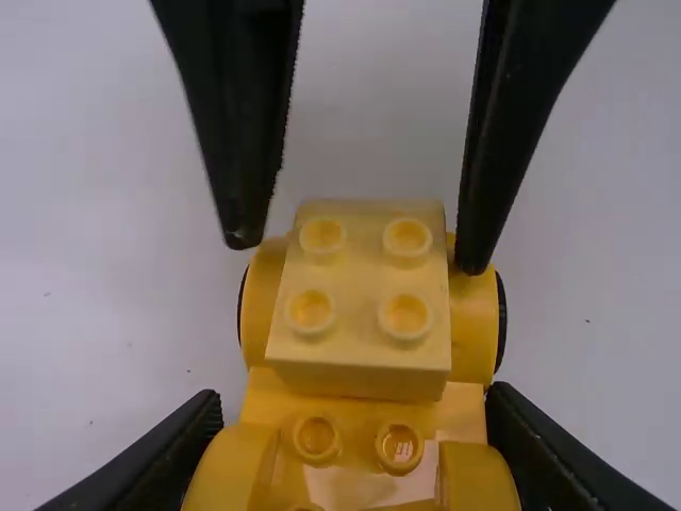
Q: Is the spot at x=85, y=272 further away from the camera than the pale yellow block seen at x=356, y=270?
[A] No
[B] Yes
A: B
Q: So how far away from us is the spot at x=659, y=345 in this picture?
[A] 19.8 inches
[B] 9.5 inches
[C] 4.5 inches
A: C
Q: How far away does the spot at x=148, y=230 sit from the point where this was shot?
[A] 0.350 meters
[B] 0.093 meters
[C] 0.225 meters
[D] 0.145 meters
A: D
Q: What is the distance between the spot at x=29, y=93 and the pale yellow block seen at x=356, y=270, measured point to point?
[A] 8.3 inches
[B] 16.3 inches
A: A
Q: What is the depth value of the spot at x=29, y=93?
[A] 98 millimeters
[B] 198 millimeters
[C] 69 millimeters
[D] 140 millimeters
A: B
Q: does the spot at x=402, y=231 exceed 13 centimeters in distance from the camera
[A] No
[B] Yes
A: A
